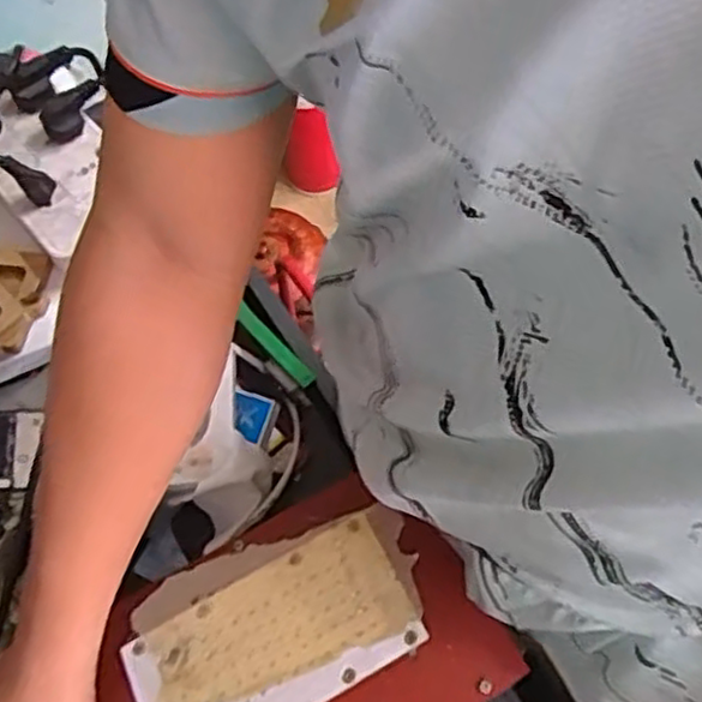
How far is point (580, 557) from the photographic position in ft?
1.192

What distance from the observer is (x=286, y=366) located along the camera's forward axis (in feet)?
2.169

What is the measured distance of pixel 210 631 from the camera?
0.506m

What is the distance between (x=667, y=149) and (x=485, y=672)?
41.3 cm

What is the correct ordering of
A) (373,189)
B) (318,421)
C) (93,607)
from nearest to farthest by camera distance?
(373,189) → (93,607) → (318,421)

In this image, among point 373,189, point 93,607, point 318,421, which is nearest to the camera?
point 373,189

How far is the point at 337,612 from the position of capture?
506 mm

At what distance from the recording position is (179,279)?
1.342ft

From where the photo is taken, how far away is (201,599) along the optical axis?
1.687 ft

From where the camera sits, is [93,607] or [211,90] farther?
[93,607]

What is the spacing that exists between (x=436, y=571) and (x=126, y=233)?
0.304 m

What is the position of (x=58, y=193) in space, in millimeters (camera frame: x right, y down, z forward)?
(-240, -131, 658)

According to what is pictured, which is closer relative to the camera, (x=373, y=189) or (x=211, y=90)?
(x=373, y=189)

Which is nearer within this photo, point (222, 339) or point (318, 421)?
point (222, 339)

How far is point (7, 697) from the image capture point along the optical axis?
0.487 metres

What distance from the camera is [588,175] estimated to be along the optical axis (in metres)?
0.226

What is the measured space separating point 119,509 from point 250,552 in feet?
0.312

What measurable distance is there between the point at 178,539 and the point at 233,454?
0.262 feet

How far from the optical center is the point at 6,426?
64.6cm

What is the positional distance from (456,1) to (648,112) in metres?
0.057

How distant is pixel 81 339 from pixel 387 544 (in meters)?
0.223

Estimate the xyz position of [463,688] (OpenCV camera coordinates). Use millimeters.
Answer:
(69, 200, 536)

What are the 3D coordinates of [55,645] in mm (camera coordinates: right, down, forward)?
(-163, 158, 485)
